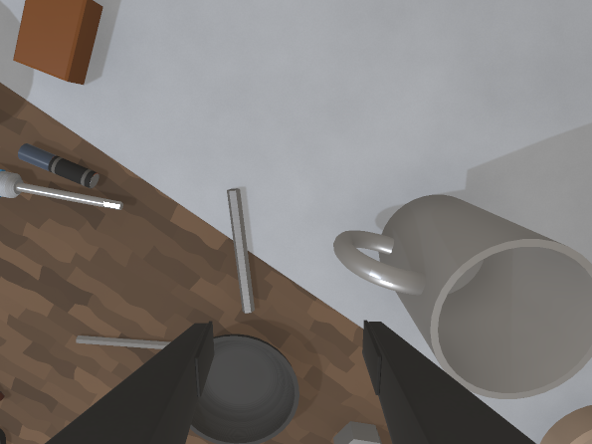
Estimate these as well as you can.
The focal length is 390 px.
sensor-to-screwdriver at [16, 185] distance	23 centimeters
camera-to-block at [58, 31] distance	20 centimeters
the bowl at [246, 393] distance from viewpoint	27 centimeters
